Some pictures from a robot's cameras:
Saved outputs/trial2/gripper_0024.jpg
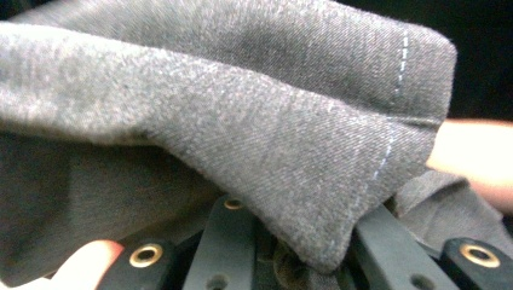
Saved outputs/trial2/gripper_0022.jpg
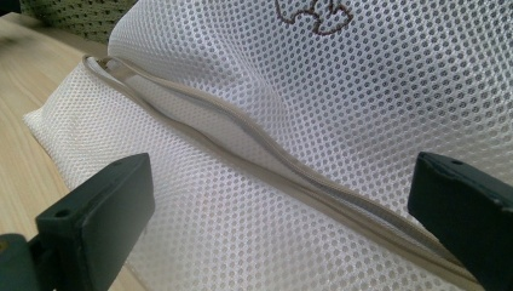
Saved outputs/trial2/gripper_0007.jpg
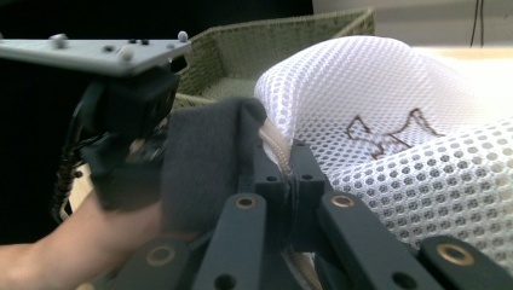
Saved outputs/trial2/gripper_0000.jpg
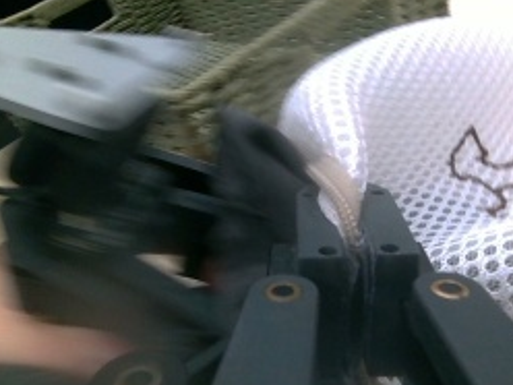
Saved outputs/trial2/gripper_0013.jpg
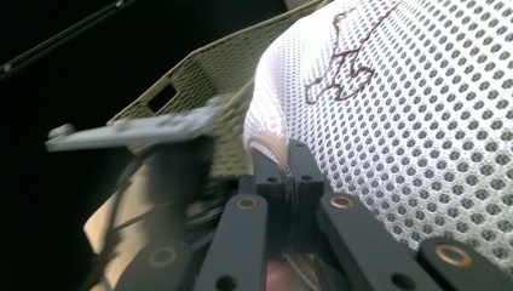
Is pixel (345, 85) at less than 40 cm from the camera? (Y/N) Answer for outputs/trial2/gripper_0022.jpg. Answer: Y
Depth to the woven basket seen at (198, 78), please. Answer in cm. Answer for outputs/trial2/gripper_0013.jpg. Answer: Its depth is about 64.1 cm.
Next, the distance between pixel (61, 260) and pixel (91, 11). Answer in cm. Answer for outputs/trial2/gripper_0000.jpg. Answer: approx 48.8 cm
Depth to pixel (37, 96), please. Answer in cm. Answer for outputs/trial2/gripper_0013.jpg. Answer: Approximately 105.0 cm.
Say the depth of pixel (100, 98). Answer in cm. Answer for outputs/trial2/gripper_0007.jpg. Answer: Its depth is about 12.5 cm.
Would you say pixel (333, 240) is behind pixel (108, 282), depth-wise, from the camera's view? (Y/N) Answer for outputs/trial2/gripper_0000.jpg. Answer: N
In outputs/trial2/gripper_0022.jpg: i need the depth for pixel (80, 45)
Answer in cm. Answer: Roughly 33.0 cm from the viewpoint.
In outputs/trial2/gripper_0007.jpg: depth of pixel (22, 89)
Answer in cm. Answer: 99.8 cm from the camera.
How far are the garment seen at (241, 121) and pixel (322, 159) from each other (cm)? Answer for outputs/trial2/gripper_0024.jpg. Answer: approx 2.1 cm
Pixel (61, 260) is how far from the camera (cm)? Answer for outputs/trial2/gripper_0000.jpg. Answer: It's roughly 14.2 cm from the lens.
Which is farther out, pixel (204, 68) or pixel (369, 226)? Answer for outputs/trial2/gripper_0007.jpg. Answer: Pixel (204, 68) is farther.
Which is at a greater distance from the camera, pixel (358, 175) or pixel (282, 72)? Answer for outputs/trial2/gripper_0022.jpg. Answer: Probably pixel (282, 72).
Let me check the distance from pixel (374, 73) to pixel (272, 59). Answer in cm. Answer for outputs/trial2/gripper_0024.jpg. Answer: About 2.6 cm.
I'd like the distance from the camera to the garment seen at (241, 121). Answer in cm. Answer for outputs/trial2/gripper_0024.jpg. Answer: Roughly 5.9 cm.
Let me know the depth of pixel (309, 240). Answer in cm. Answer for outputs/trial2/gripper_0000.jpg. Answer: The depth is 8.5 cm.
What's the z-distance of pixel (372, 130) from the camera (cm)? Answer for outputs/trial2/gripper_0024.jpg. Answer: 6.4 cm from the camera.
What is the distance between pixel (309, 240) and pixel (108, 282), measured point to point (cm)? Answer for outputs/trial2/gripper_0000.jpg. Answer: Close to 8.6 cm.
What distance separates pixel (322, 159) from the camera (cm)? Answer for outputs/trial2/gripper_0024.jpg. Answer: The depth is 6.2 cm.
